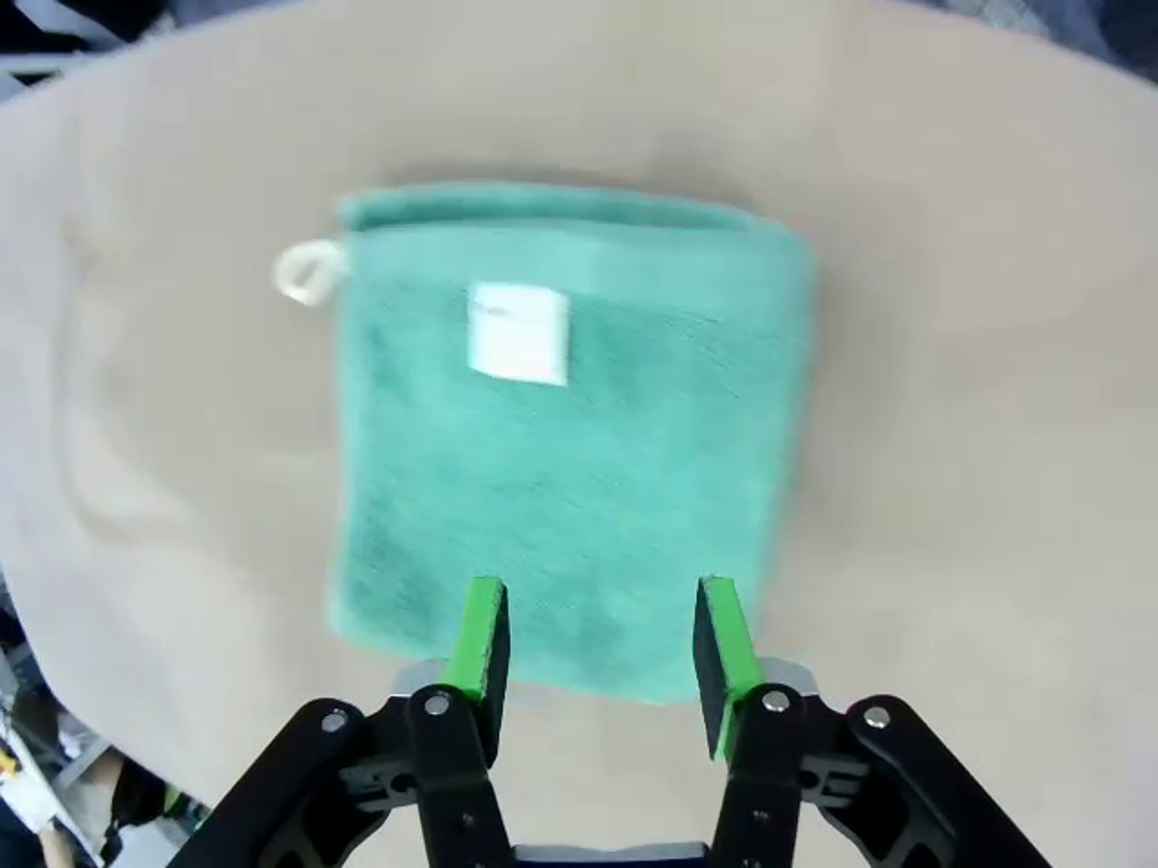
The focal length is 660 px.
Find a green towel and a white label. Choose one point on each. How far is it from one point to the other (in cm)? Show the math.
Green towel: at (605, 489), depth ≈ 22.0 cm
White label: at (516, 320), depth ≈ 21.0 cm
Gap across the image ≈ 6.2 cm
Depth gap = 22.0 - 21.0 = 1.0 cm
Distance = √(gap across the image² + depth gap²) = √(6.2² + 1.0²) = 6.3 cm
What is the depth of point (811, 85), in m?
0.180
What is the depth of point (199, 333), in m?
0.280
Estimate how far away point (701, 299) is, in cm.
18.3
